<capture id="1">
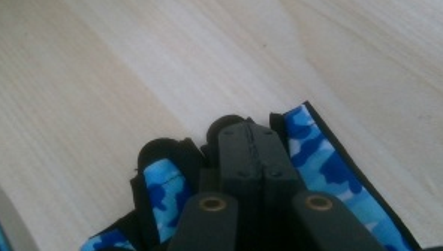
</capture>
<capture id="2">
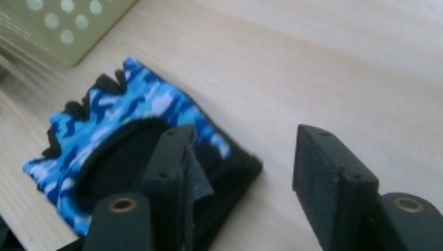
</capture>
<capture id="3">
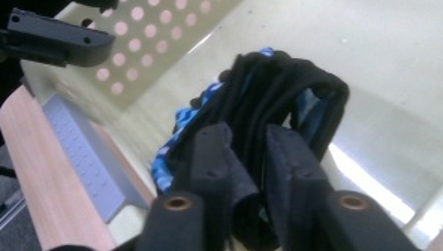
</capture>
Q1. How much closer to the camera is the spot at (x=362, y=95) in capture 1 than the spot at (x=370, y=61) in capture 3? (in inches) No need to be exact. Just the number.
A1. 3

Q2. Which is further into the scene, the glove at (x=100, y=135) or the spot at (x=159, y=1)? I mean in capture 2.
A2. spot at (x=159, y=1)

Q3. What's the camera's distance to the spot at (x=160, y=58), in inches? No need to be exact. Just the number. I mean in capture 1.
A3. 5

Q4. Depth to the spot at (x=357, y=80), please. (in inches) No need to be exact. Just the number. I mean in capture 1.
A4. 5

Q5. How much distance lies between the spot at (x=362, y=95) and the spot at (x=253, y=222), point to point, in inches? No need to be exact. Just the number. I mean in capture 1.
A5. 3

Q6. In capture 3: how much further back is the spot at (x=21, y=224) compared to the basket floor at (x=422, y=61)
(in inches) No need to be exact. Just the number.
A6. 38

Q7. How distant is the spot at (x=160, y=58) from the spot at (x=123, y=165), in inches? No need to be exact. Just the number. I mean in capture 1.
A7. 2

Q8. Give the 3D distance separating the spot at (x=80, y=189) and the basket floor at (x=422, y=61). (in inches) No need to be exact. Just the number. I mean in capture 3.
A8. 9

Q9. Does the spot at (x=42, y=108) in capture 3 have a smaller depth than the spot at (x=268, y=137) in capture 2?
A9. Yep.

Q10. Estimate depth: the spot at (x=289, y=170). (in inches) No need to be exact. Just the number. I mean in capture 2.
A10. 6

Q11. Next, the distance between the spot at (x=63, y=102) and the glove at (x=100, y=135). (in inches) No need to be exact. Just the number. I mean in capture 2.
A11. 3

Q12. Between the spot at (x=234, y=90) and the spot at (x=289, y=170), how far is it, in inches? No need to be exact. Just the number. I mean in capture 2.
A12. 2

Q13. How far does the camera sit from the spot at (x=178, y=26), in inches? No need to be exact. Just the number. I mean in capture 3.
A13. 9

